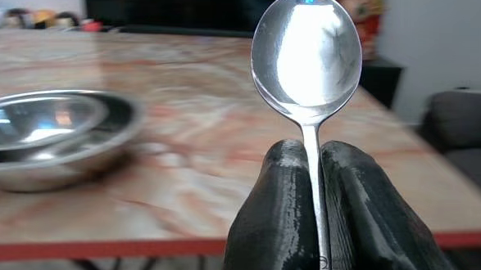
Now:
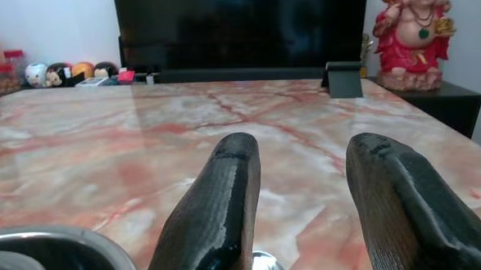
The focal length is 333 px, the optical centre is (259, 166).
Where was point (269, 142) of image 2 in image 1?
[215, 74]
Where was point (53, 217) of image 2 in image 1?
hidden
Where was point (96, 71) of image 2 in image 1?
[57, 20]
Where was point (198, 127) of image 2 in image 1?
[163, 63]
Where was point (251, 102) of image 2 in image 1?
[206, 51]
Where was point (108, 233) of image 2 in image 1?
hidden
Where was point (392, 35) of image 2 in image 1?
hidden
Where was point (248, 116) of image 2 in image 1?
[203, 59]
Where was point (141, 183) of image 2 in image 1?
[127, 89]
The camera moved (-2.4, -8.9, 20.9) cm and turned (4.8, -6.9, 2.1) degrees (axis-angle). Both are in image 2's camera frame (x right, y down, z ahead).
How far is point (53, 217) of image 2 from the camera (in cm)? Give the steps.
In image 1: hidden, so can't triangulate
Depth by eye: about 29.0 cm
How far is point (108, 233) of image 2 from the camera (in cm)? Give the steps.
In image 1: hidden, so can't triangulate
Depth by eye: about 26.6 cm
